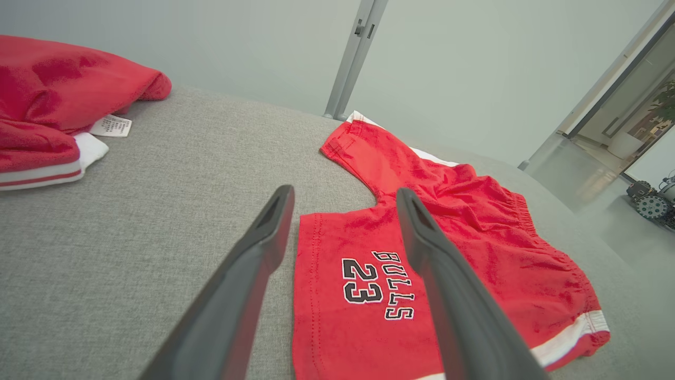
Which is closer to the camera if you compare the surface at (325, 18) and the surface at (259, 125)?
surface at (259, 125)
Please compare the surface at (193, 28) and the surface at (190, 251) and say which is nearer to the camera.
surface at (190, 251)
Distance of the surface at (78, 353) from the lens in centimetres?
12
